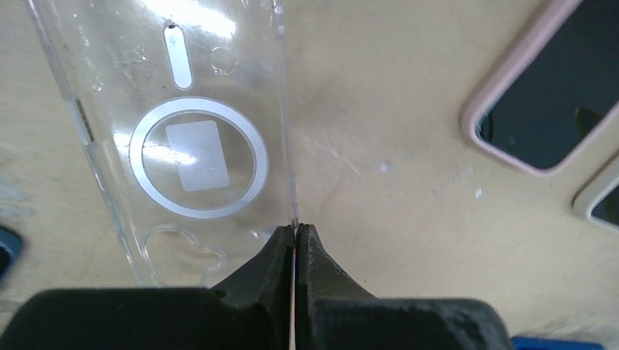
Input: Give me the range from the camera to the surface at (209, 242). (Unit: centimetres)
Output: Maybe 18.5 centimetres.
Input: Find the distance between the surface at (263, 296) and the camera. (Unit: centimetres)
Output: Roughly 6.8 centimetres from the viewpoint.
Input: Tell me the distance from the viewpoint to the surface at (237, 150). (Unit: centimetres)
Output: The camera is 15.6 centimetres from the surface at (237, 150).
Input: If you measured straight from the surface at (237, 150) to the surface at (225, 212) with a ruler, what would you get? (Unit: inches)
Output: Around 1.6 inches.
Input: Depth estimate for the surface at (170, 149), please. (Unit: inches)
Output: 5.9 inches.
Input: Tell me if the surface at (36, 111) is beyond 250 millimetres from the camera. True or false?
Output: False
